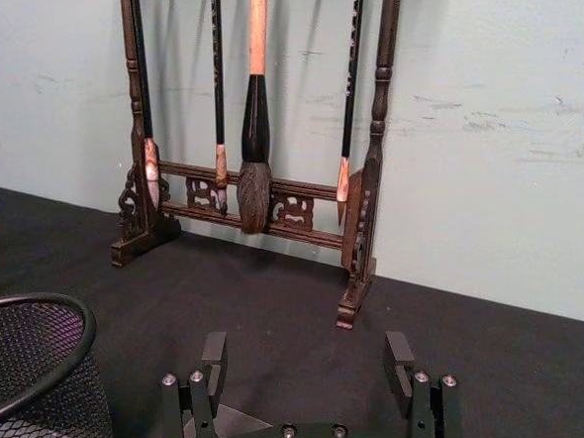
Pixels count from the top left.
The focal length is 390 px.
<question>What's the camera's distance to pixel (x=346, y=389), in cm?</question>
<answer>Roughly 26.3 cm from the viewpoint.</answer>
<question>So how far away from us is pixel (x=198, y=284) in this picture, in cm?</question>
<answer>Close to 38.5 cm.</answer>
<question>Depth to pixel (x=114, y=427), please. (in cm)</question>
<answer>I'd say 23.1 cm.</answer>
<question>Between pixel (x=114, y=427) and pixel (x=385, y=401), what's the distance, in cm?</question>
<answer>Roughly 17.0 cm in a straight line.</answer>
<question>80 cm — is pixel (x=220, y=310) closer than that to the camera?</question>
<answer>yes</answer>
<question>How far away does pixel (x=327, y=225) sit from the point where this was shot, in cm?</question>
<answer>Pixel (x=327, y=225) sits about 40.7 cm away.</answer>
